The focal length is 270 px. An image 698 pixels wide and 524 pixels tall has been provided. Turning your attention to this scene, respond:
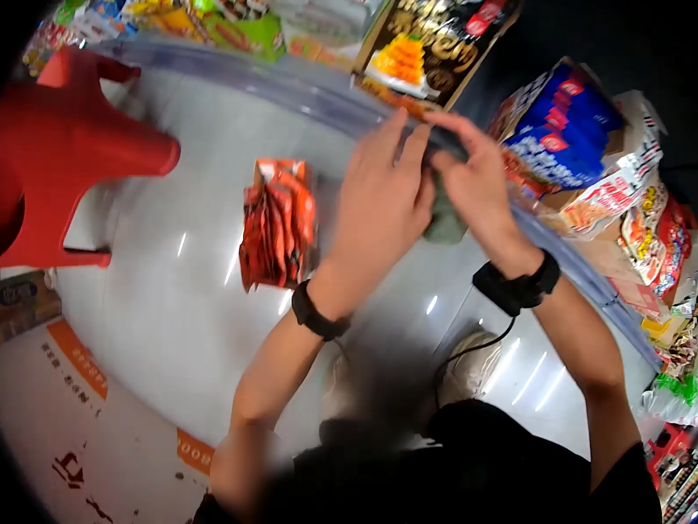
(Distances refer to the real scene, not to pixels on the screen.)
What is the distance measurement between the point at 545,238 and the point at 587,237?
8.2 cm

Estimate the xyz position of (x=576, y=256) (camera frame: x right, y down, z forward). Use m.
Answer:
(0.384, -0.010, 0.336)

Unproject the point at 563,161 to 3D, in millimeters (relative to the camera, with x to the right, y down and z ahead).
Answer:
(223, -108, 201)

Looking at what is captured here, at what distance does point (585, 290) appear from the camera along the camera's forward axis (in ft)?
1.267

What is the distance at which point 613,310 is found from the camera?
1.243 feet

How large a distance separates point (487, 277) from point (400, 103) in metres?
0.222

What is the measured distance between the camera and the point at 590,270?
1.125 feet

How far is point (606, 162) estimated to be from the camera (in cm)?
18.2

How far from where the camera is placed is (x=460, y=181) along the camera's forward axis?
210 mm

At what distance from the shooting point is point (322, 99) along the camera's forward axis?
331mm

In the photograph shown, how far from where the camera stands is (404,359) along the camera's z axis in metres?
0.524

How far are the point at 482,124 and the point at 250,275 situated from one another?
374mm

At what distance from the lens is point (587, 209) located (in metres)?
0.238

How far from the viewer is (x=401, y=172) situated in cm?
21.4

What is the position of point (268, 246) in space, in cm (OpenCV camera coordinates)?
(-10.8, -2.0, 35.1)
